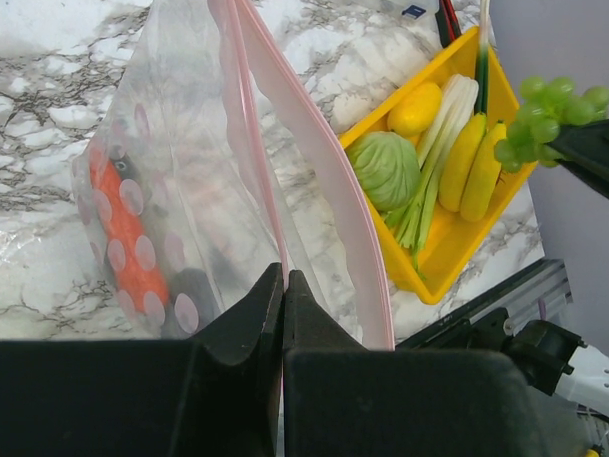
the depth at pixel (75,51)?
369 millimetres
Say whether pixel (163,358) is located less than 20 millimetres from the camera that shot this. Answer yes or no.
no
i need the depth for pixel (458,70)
610 millimetres
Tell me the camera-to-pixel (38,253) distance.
343 millimetres
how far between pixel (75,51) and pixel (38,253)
194 millimetres
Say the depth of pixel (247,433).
65 millimetres
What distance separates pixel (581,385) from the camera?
468 millimetres
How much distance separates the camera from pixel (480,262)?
658 millimetres
